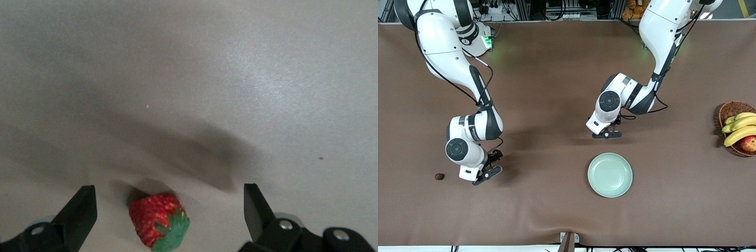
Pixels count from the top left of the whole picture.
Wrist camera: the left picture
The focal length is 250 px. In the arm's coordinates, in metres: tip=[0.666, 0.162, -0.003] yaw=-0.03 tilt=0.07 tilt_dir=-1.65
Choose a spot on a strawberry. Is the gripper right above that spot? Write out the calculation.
Strawberry: at (158, 221)
Spot straight below the gripper: (170, 189)
Error right in the picture ≈ -0.005 m
Error up in the picture ≈ -0.005 m
Picture right, in the arm's axes = (cos(yaw), sin(yaw)) = (cos(-0.03), sin(-0.03)) = (1.000, -0.030)
Picture up, in the arm's axes = (-sin(yaw), cos(yaw)) = (0.030, 1.000)
Move = error right * picture right + error up * picture up = -0.005 * (1.000, -0.030) + (-0.005) * (0.030, 1.000) = (-0.005, -0.005) m
Target = tip + move = (0.666, 0.162) + (-0.005, -0.005) = (0.661, 0.157) m
Length of the move = sqrt((-0.005)^2 + (-0.005)^2) = 0.007 m
Lined up (within 0.02 m)? 0.007 < 0.02, so yes
